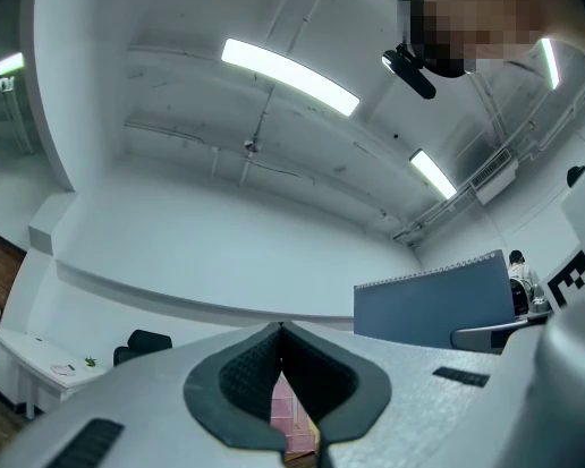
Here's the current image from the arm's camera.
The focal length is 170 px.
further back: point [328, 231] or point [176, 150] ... point [328, 231]
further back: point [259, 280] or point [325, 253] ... point [325, 253]
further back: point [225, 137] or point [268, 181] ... point [268, 181]
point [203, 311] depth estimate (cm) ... 137
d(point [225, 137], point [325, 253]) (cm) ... 205
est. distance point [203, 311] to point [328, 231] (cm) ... 199
